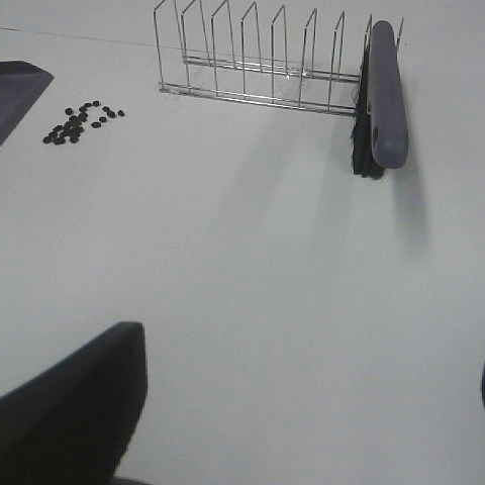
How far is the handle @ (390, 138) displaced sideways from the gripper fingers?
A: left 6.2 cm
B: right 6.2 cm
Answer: B
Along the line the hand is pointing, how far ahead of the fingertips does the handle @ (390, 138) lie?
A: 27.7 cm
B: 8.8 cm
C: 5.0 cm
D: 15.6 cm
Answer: A
